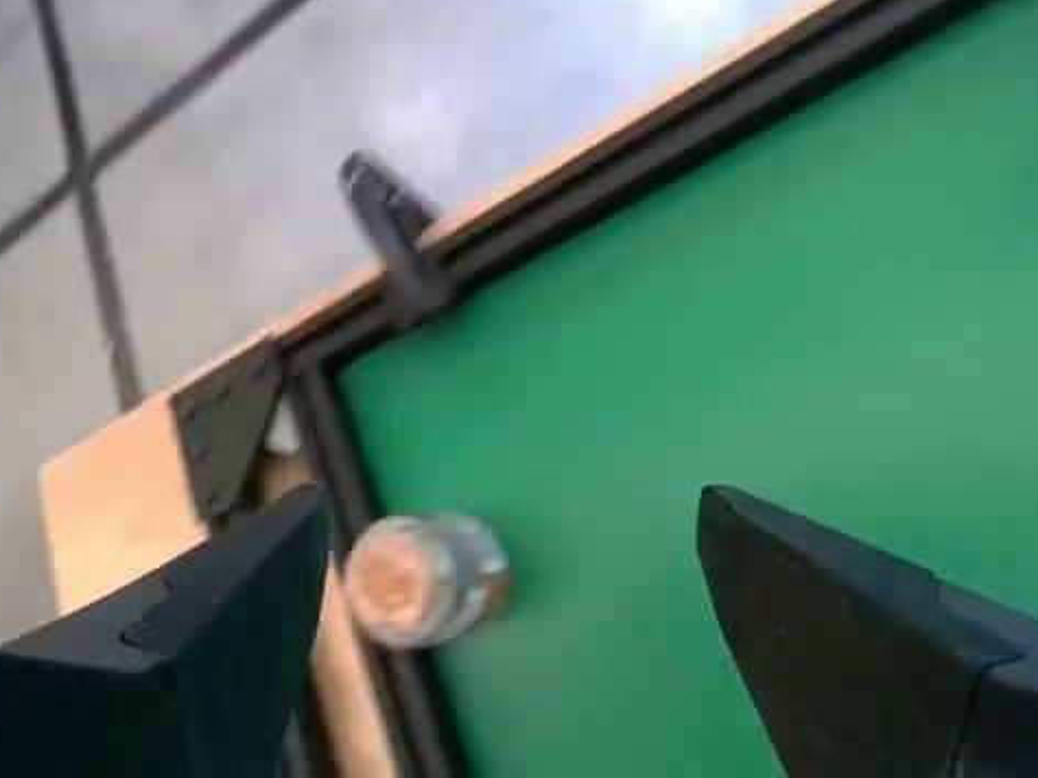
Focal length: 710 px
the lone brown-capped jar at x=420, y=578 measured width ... 41 millimeters.
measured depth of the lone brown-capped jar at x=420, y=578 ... 211 millimeters.
